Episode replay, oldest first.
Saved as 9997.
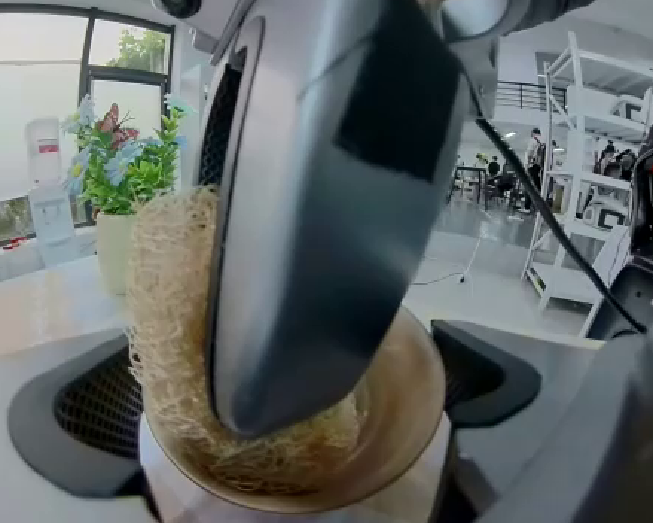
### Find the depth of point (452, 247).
That's 2.09m.

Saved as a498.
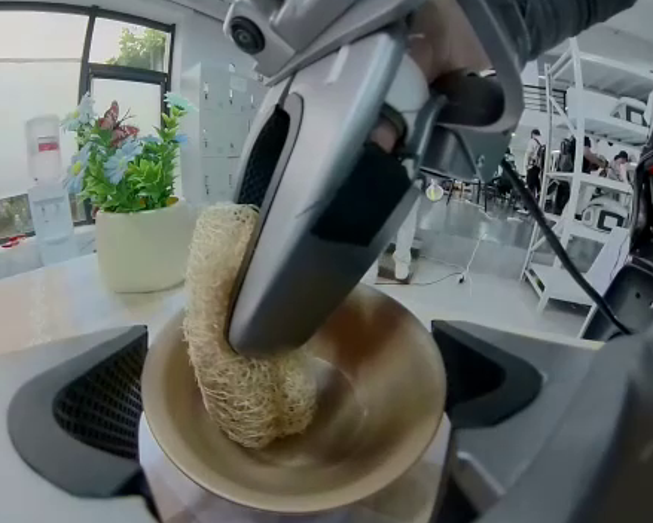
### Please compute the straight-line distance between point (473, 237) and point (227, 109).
About 2.70m, straight-line.

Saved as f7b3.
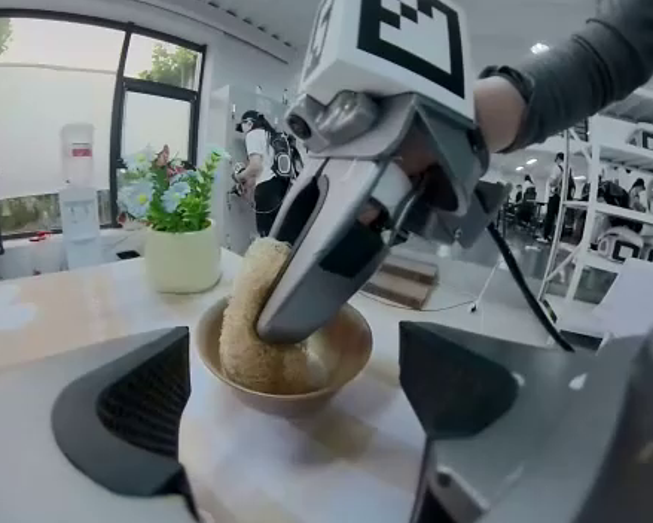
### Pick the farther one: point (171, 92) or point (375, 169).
Point (171, 92) is further.

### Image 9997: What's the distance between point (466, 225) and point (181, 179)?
They're about 3.14m apart.

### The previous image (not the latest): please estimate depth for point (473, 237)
It's 2.05m away.

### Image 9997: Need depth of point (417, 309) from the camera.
1.50m, roughly.

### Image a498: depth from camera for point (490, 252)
1.90m, roughly.

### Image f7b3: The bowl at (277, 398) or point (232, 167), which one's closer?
The bowl at (277, 398) is in front.

